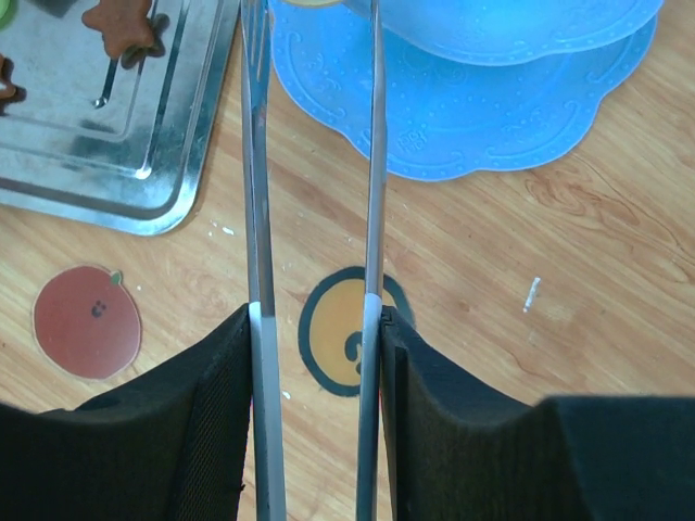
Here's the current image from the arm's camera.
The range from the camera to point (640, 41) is 0.310 metres.
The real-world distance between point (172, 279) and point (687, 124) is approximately 0.381 metres.
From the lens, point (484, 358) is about 0.329 metres away.
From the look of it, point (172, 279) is 0.339 metres from the camera.
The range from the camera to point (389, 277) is 0.332 metres.
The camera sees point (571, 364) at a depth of 0.326 metres.
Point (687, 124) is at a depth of 0.325 metres.
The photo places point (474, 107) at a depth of 0.327 metres.
